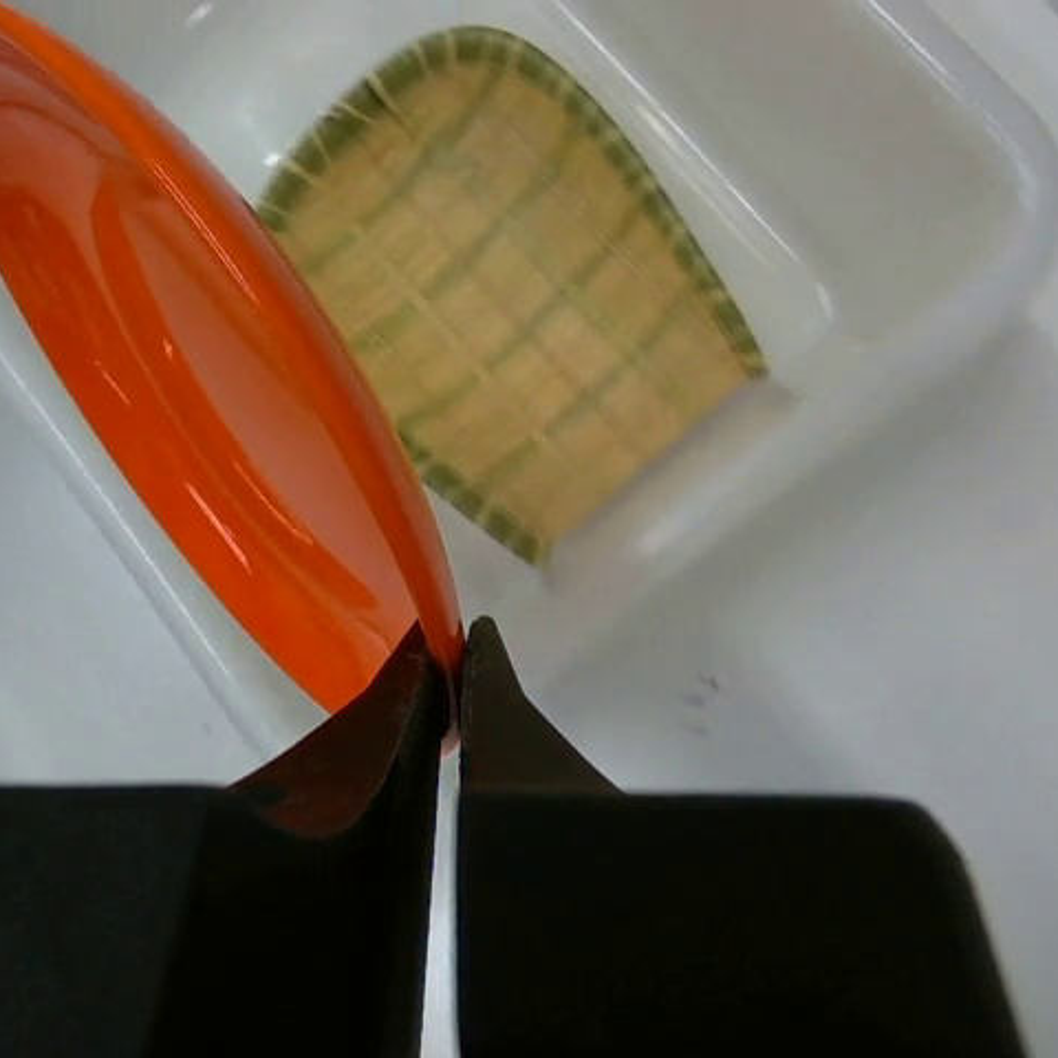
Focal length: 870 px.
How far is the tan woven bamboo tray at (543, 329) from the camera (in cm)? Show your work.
True size ≈ 20.6 cm
Edge pixels: (370, 74), (636, 474)
Size in pixels = √((636 - 370)² + (474 - 74)²) = 480 px
Distance = focal length · true size / size in pixels = 870 · 20.6 / 480 = 37.3 cm
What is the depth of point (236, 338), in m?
0.175
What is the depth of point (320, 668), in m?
0.213
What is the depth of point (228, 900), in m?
0.035
